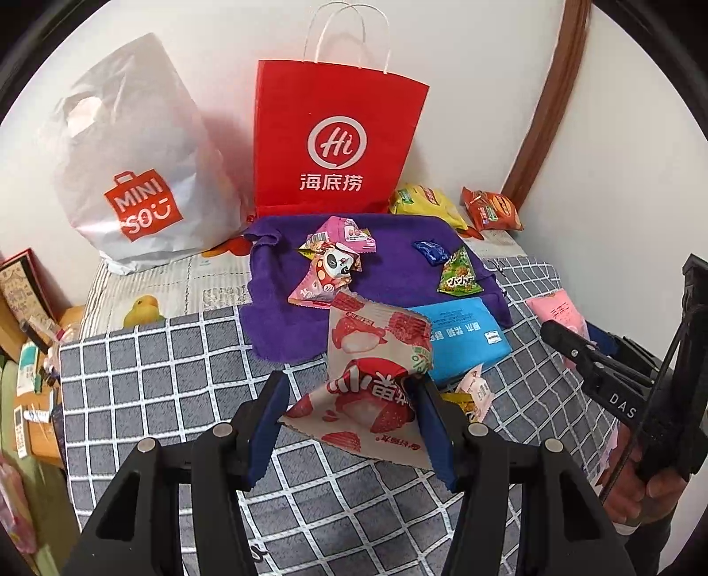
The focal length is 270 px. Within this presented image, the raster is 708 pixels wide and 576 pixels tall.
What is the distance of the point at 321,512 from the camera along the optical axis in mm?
187

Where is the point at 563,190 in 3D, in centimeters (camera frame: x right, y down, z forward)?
(56.7, -31.1, 50.3)

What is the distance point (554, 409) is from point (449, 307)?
0.234 metres

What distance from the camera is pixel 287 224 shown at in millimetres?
391

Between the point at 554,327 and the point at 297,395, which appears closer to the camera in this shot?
the point at 554,327

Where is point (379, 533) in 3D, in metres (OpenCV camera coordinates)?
(0.027, 0.199, 0.179)

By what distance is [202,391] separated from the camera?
0.778 feet

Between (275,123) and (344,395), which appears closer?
(344,395)

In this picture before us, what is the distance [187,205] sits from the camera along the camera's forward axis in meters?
0.277

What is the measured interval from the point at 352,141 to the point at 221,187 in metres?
0.192

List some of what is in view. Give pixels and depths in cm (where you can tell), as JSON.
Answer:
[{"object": "white plastic bag", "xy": [133, 164]}, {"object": "strawberry snack packet", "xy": [372, 377], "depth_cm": 9.1}, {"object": "red paper bag", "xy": [336, 146], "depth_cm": 33.3}, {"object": "pink packet", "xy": [348, 231], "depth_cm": 32.9}, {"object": "grey checked cloth", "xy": [155, 377], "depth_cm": 22.9}, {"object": "small blue candy", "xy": [429, 251], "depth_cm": 42.7}]

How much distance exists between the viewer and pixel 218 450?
2.39 inches

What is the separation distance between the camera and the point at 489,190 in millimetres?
652

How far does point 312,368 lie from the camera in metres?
0.280

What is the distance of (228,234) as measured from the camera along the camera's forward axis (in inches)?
14.64

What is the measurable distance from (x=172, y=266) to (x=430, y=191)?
0.511 m

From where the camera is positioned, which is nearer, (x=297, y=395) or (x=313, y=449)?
(x=313, y=449)

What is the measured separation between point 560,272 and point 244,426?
796 mm
